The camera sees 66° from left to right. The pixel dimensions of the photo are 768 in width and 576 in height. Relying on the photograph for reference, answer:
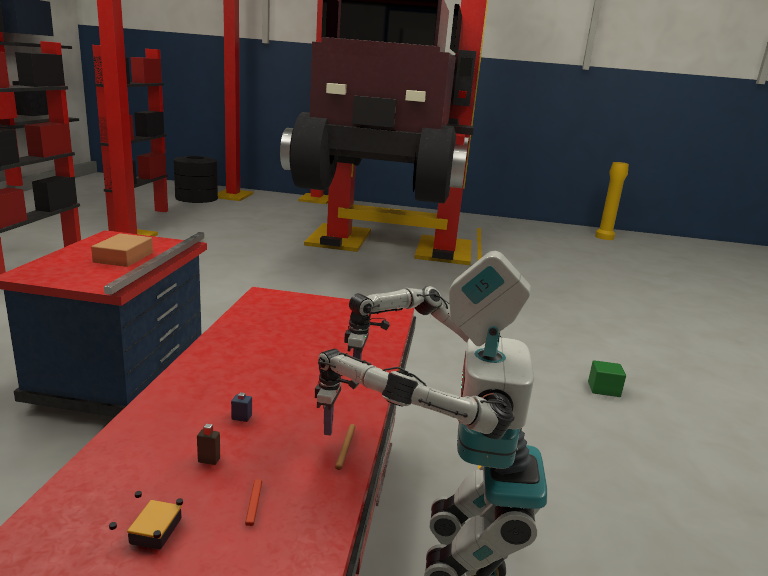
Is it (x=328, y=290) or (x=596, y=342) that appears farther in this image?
(x=328, y=290)

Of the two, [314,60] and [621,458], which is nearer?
[621,458]

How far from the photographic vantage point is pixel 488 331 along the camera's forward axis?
1.86 m

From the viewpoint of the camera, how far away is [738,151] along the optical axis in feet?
27.35

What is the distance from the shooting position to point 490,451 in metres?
1.90

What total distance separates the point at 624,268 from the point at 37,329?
6139 millimetres

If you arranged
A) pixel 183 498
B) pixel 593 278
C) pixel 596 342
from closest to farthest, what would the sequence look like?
pixel 183 498, pixel 596 342, pixel 593 278

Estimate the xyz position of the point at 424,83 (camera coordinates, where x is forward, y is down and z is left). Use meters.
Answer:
(4.977, -1.716, -0.340)

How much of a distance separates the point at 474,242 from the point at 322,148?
10.190 ft

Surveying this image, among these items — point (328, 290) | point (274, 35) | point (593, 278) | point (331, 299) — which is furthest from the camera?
point (274, 35)

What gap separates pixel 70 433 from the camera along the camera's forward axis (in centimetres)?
328.7

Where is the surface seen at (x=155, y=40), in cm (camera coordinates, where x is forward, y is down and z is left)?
(899.6, -375.4, 346.6)

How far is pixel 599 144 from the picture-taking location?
28.129 feet

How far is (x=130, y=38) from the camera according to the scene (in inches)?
355.93

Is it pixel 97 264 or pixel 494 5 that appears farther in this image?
pixel 494 5

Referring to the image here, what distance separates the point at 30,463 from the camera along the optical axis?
3031 millimetres

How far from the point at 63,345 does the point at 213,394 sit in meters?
1.52

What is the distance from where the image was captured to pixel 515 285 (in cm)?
180.2

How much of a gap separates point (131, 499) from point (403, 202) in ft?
26.00

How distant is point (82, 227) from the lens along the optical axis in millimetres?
6902

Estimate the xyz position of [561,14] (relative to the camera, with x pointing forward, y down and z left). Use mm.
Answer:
(8083, -3727, -2419)

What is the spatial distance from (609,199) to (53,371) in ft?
23.43

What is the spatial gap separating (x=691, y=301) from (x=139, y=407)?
5.75m
